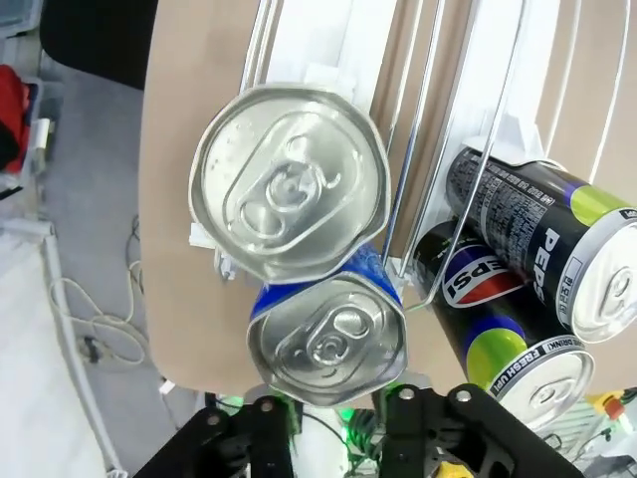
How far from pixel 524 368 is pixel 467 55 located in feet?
0.606

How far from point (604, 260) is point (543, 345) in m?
0.042

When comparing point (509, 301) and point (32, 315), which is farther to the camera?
point (32, 315)

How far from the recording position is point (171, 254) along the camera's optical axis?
0.253 metres

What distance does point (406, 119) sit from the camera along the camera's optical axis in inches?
8.52

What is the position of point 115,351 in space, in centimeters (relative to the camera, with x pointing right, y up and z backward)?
(-90.6, -47.3, -139.4)

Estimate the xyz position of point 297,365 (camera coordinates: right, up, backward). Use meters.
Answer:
(-0.007, -0.041, -0.119)

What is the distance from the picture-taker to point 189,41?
193 mm

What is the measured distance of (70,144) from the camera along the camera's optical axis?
1.048m

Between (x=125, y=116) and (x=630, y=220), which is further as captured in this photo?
(x=125, y=116)

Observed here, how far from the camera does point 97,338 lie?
136.6 cm

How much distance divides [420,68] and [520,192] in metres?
0.108

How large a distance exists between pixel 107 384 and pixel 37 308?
567 mm

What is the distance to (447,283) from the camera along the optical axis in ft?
0.622

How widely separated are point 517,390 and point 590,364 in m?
0.040

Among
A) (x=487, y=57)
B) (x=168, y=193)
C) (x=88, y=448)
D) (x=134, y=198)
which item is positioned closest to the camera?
(x=487, y=57)

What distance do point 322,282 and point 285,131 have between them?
0.154 ft

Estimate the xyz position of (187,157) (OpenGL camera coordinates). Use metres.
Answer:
(-0.087, 0.057, -0.224)

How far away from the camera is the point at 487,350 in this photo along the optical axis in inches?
5.53

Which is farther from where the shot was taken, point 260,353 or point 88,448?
point 88,448

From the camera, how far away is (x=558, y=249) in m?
0.112

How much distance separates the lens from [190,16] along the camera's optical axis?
0.186 meters

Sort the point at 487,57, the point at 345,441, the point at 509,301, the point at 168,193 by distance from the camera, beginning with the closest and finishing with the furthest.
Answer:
the point at 509,301, the point at 487,57, the point at 168,193, the point at 345,441
